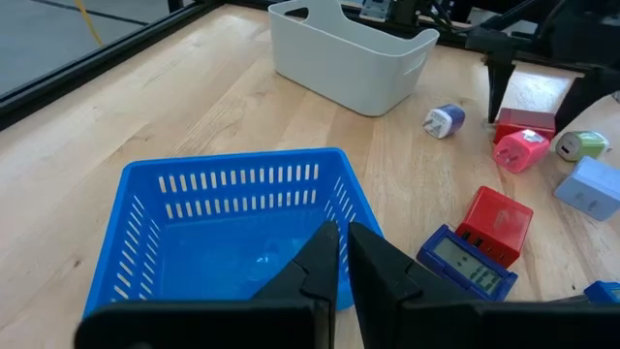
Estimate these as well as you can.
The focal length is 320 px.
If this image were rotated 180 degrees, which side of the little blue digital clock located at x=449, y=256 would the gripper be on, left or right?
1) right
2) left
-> 1
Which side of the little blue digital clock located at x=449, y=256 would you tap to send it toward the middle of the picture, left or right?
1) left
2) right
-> 2
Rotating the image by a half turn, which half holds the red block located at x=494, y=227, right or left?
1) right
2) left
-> 2
